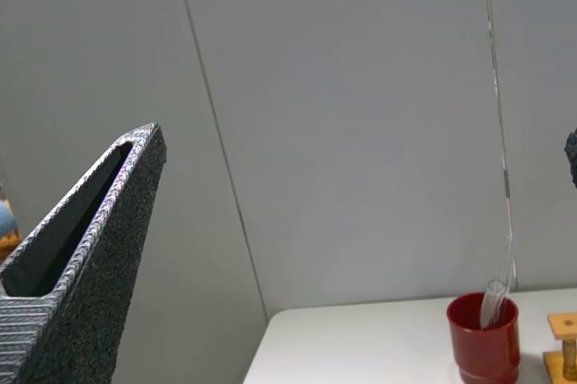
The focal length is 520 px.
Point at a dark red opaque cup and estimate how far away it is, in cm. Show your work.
Location: (485, 348)
Edge pixels: (452, 343), (518, 340)
Apparent span = sqrt((518 - 452)**2 + (343 - 340)**2) = 66 px
Actual span ~ 7.4 cm
Distance from the camera = focal length * actual span / apparent span = 520 * 7.4 / 66 = 58.3 cm
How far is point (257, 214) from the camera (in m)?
0.83
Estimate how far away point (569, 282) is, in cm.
77.9
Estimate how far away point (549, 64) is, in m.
0.68
